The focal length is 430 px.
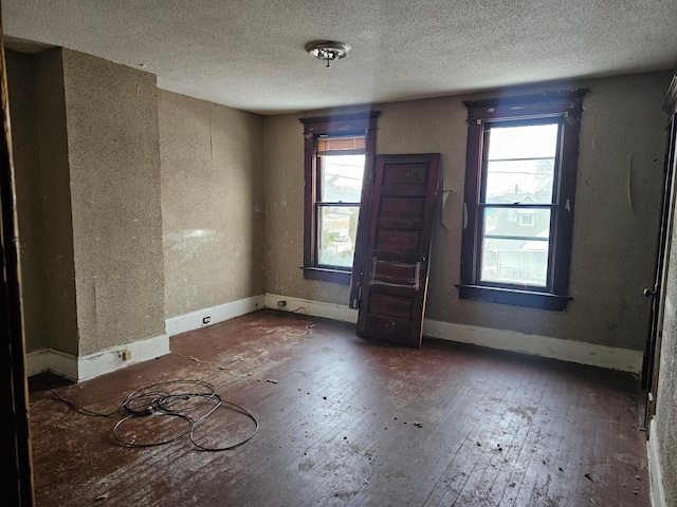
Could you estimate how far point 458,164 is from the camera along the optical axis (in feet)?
14.3

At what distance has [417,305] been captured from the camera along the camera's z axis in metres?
4.37

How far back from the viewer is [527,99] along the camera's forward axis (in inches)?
154

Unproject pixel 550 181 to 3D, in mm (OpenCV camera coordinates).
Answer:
(1972, -674, 3963)

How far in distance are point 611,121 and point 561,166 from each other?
0.51 metres

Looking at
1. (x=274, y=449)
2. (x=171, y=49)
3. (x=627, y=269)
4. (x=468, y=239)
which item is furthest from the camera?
(x=468, y=239)

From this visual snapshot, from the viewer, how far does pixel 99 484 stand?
86.0 inches

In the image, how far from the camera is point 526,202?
13.4 ft

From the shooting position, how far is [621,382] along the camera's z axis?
3463mm

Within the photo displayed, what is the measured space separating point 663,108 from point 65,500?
15.3 feet

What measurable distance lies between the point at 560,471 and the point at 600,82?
3.15m

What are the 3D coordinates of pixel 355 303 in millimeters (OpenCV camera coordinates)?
(201, 580, 4918)

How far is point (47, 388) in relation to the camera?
327 cm

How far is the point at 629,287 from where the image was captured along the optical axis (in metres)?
3.65

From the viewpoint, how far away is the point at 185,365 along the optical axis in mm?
3766

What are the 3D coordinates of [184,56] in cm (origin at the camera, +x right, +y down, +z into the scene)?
(-117, -150, 324)

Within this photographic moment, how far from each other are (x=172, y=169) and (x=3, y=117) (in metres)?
3.94

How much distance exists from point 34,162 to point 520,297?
4399mm

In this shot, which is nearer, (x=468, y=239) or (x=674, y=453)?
(x=674, y=453)

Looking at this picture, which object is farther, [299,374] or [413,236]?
[413,236]

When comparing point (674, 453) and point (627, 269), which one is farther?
point (627, 269)

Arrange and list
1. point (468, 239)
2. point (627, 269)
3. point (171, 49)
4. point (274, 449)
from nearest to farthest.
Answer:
1. point (274, 449)
2. point (171, 49)
3. point (627, 269)
4. point (468, 239)

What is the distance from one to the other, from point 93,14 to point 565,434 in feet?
12.7
